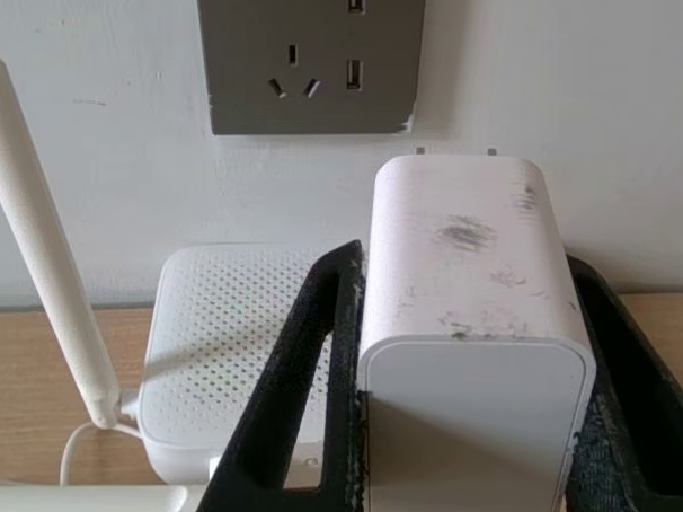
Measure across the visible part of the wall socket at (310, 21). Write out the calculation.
Real size ~ 8.4 cm
Endpoints: (200, 21), (422, 21)
Size in the image = 422 - 200 = 222 px
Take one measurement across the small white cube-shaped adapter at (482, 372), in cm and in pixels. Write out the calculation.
Real size ~ 3.0 cm
Endpoints: (358, 370), (594, 374)
Size in the image = sqrt((594 - 358)**2 + (374 - 370)**2) = 236 px
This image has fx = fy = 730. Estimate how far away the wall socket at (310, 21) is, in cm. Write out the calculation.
Depth = focal length * real size / size in the image = 730 * 8.4 / 222 = 27.6 cm
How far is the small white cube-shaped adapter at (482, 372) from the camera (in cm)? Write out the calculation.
Depth = focal length * real size / size in the image = 730 * 3.0 / 236 = 9.3 cm
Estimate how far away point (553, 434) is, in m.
0.10
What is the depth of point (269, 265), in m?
0.34
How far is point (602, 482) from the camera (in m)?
0.09
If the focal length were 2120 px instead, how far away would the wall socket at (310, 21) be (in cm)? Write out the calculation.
Depth = focal length * real size / size in the image = 2120 * 8.4 / 222 = 80.2 cm
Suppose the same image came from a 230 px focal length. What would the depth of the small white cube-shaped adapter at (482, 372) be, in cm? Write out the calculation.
Depth = focal length * real size / size in the image = 230 * 3.0 / 236 = 2.9 cm
